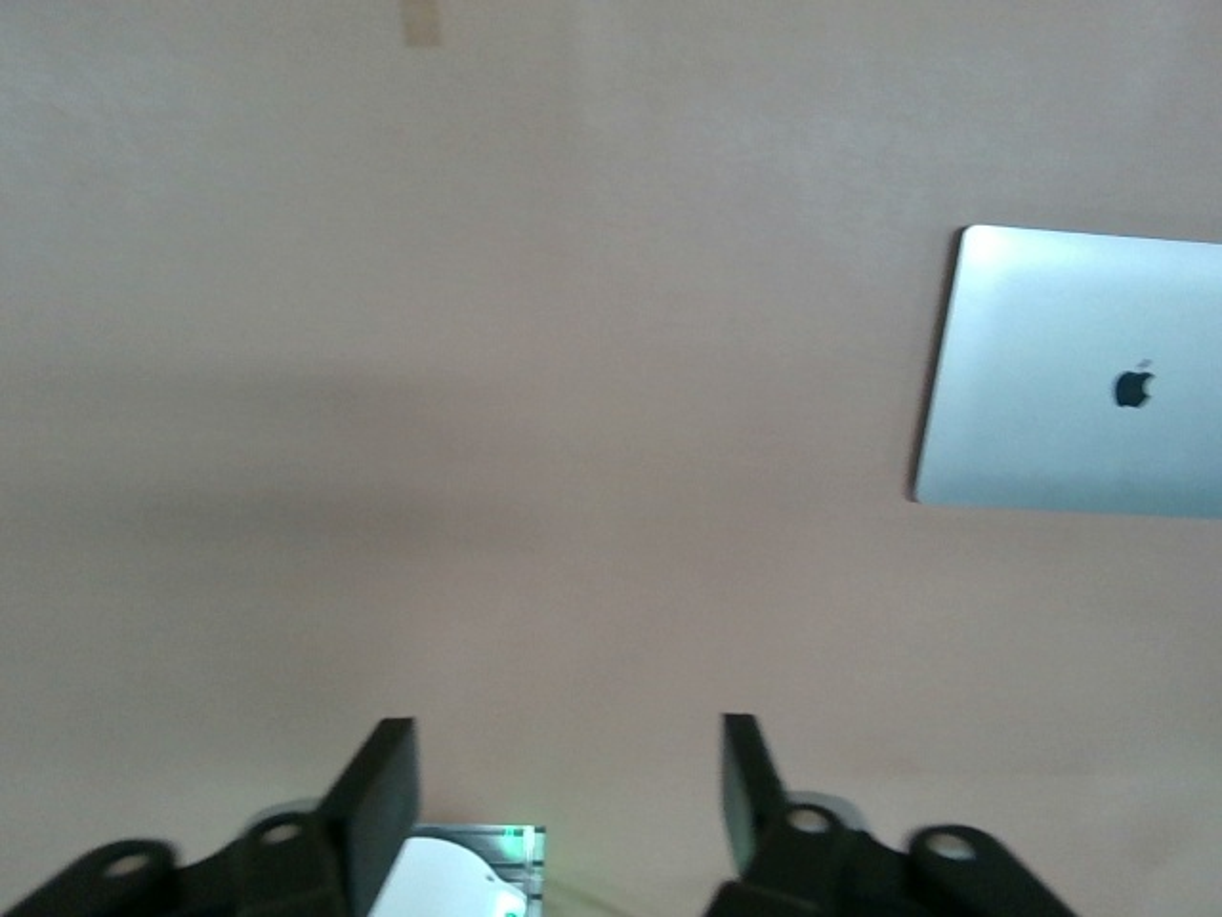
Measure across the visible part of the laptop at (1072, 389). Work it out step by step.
Real size ≈ 21.2 cm
Endpoints: (1066, 509), (1080, 234)
Size in the image = √((1080 - 1066)² + (509 - 234)²) = 275 px
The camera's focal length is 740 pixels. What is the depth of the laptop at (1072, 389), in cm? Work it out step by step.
Distance from the camera = focal length × real size / size in the image = 740 × 21.2 / 275 = 57.0 cm
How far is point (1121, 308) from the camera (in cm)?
54.6
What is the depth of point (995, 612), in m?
0.622
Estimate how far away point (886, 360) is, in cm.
55.4
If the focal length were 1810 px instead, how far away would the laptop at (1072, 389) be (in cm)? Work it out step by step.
Distance from the camera = focal length × real size / size in the image = 1810 × 21.2 / 275 = 139.5 cm
